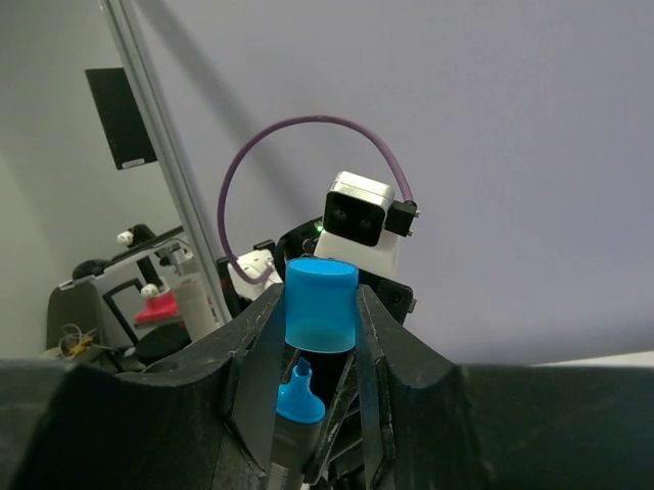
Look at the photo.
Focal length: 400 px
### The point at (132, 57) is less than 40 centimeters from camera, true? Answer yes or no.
no

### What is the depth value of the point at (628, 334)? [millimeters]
Approximately 733 millimeters.

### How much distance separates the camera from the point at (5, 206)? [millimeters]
It's roughly 2486 millimeters from the lens.

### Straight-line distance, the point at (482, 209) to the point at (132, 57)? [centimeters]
Looks like 68.8 centimeters.

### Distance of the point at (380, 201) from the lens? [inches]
Depth: 10.2 inches.

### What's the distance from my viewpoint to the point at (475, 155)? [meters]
Roughly 0.677 meters from the viewpoint.

